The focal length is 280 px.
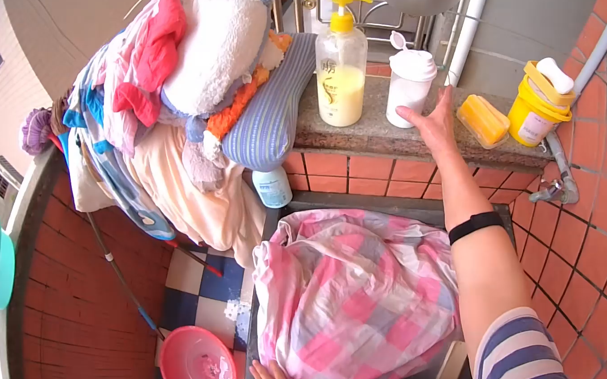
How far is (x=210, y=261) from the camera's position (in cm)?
143.8

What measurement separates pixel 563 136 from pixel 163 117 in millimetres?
871

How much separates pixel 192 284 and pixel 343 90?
4.335 feet

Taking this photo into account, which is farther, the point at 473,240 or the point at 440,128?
the point at 440,128

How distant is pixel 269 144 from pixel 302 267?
0.313m

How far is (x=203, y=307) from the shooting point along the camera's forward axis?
1.337 meters

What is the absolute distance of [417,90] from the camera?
1.434 feet

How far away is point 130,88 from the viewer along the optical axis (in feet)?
1.205

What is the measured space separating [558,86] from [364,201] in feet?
1.859

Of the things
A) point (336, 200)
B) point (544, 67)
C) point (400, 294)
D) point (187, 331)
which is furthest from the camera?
point (187, 331)

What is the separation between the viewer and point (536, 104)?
14.31 inches

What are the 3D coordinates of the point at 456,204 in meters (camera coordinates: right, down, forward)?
(0.211, 0.021, 0.340)

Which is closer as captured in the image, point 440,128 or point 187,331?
point 440,128

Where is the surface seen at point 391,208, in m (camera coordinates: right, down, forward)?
(0.241, 0.053, 0.726)

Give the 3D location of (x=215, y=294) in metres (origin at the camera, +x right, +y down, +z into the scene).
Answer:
(-0.488, 0.552, 1.353)

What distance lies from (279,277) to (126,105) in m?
0.446

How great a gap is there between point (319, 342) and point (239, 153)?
1.368 feet

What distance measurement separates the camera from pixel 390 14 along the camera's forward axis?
1244mm

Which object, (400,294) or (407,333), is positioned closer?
(407,333)

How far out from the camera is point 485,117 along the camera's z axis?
0.444 metres

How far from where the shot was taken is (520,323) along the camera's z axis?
18.2 centimetres

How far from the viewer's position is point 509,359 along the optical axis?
0.162m

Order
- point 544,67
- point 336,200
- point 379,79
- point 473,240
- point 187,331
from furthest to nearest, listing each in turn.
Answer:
1. point 187,331
2. point 336,200
3. point 379,79
4. point 544,67
5. point 473,240
